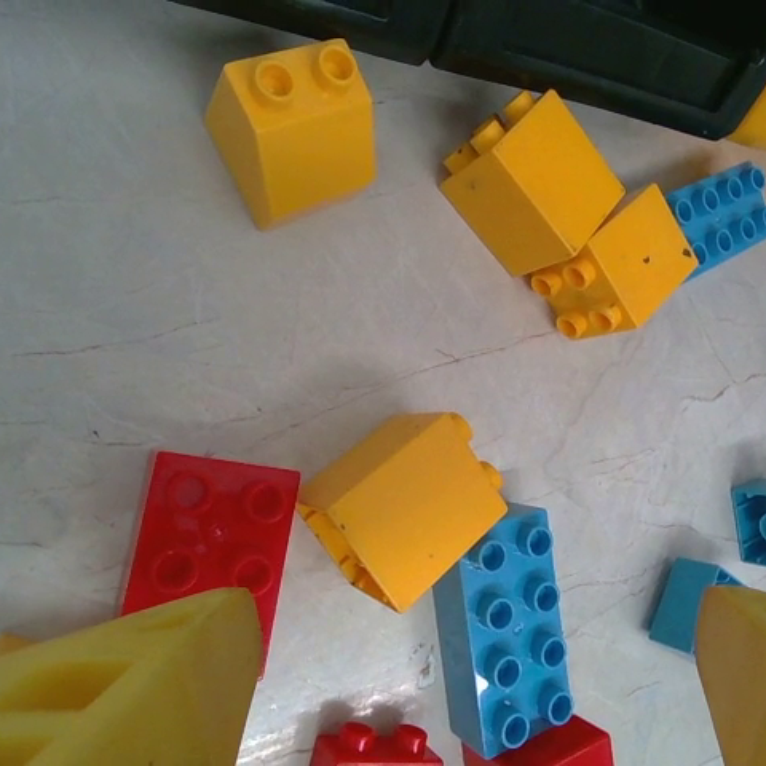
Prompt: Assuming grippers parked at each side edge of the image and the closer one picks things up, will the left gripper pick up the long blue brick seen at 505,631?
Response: No

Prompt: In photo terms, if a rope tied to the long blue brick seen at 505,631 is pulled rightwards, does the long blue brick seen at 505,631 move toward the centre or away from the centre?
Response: Away from the centre

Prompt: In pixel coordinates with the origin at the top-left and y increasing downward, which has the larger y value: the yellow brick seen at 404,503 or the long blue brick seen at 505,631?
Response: The long blue brick

